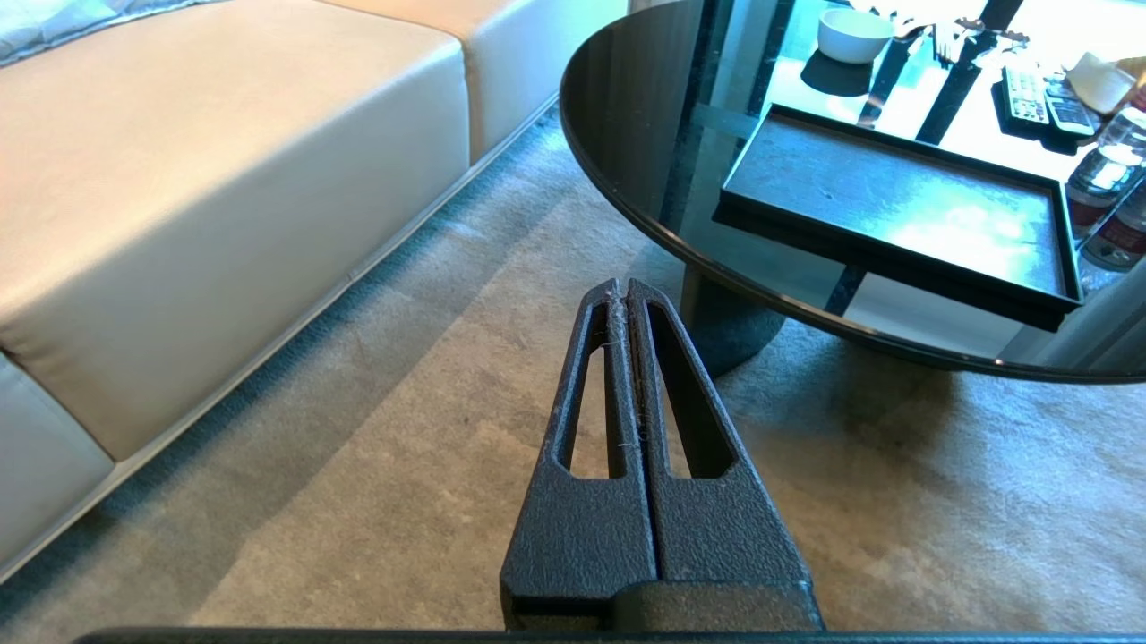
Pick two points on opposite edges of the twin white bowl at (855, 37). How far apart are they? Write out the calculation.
Actual size ≈ 10.5 cm
Opposite edges: (818, 28), (884, 44)
Apparent size = √((884 − 818)² + (44 − 28)²) = 68 px
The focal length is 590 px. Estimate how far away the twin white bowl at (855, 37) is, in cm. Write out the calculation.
Distance from the camera = focal length × actual size ÷ apparent size = 590 × 10.5 ÷ 68 = 91.1 cm
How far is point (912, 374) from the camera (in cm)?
107.8
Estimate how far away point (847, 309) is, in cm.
55.5
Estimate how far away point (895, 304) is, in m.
0.561
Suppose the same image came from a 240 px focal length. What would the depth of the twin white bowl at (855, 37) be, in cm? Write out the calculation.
Distance from the camera = focal length × actual size ÷ apparent size = 240 × 10.5 ÷ 68 = 37.1 cm
